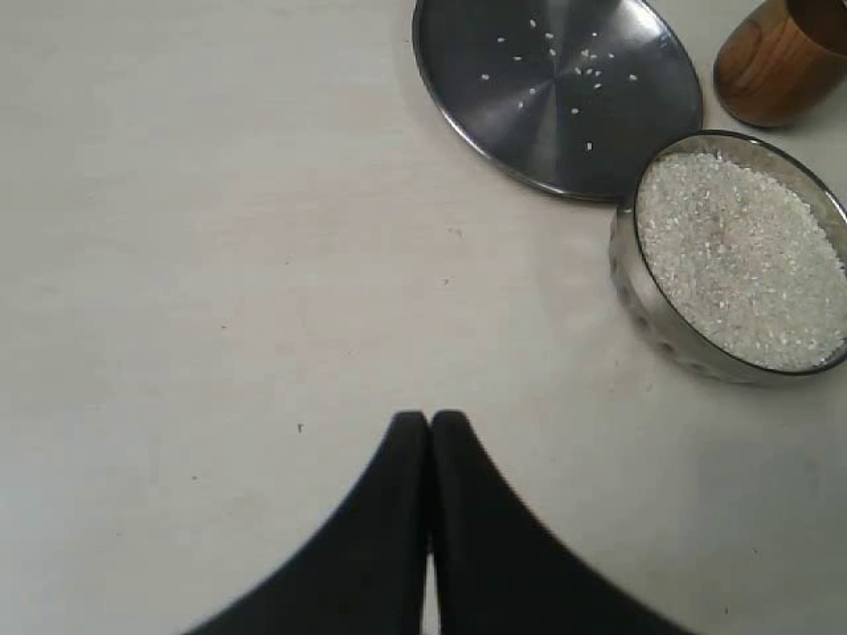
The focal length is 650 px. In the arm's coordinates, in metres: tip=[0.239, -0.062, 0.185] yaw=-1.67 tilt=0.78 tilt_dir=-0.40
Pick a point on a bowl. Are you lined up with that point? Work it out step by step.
Bowl: at (663, 324)
Going straight down, the gripper lands at: (301, 510)
Offset right in the picture ≈ 0.163 m
Offset up in the picture ≈ 0.087 m
Picture right, in the arm's axes = (cos(yaw), sin(yaw)) = (cos(-1.67), sin(-1.67)) = (-0.099, -0.995)
Picture up, in the arm's axes = (-sin(yaw), cos(yaw)) = (0.995, -0.099)
Move = offset right * picture right + offset up * picture up = 0.163 * (-0.099, -0.995) + 0.087 * (0.995, -0.099) = (0.070, -0.171) m
New position = tip + move = (0.239, -0.062) + (0.070, -0.171) = (0.309, -0.233) m
Distance to move = sqrt(0.070^2 + (-0.171)^2) = 0.185 m
Lined up (within 0.02 m)? 0.185 >= 0.02, so no
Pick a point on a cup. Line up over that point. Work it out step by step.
Cup: at (781, 62)
Going straight down, the gripper lands at: (301, 510)
Offset right in the picture ≈ 0.270 m
Offset up in the picture ≈ 0.267 m
Picture right, in the arm's axes = (cos(yaw), sin(yaw)) = (cos(-1.67), sin(-1.67)) = (-0.099, -0.995)
Picture up, in the arm's axes = (-sin(yaw), cos(yaw)) = (0.995, -0.099)
Move = offset right * picture right + offset up * picture up = 0.270 * (-0.099, -0.995) + 0.267 * (0.995, -0.099) = (0.239, -0.295) m
New position = tip + move = (0.239, -0.062) + (0.239, -0.295) = (0.478, -0.357) m
Distance to move = sqrt(0.239^2 + (-0.295)^2) = 0.380 m
Lined up before the move (within 0.02 m)? 0.380 >= 0.02, so no
